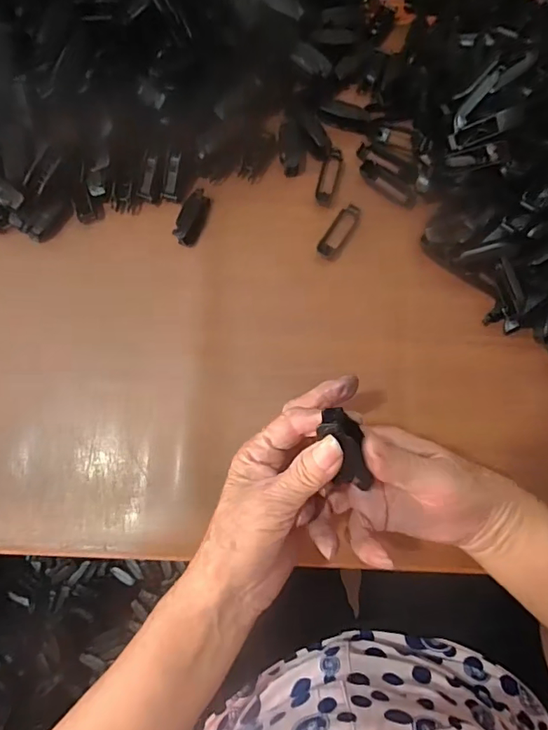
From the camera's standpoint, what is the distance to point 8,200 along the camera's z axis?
41.1cm

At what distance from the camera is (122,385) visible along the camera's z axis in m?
0.406

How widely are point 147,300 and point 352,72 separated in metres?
0.293

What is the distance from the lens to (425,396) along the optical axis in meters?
0.406

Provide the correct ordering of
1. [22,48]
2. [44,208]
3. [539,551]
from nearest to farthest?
[539,551], [22,48], [44,208]

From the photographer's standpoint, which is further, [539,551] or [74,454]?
[74,454]

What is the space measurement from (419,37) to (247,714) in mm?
627

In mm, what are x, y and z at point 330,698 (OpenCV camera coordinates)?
(42, 250, 363)

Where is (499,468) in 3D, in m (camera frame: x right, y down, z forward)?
(0.183, 0.084, 0.393)

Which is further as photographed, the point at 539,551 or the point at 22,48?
the point at 22,48

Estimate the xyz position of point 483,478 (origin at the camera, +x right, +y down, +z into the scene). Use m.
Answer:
(0.129, 0.070, 0.298)

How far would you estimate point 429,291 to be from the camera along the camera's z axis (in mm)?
423

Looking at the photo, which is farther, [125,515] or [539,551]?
[125,515]

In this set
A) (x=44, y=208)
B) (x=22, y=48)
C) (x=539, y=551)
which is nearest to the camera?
(x=539, y=551)

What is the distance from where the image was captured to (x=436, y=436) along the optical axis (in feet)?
1.310

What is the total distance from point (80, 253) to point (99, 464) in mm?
187

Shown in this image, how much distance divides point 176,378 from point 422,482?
0.704 ft

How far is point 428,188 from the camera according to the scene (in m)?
0.435

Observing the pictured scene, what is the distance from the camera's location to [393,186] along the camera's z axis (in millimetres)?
438

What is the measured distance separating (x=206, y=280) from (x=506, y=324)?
258 millimetres

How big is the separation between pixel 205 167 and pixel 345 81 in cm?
16.5

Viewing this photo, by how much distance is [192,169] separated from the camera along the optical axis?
0.428 metres

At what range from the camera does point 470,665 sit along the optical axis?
0.438 meters
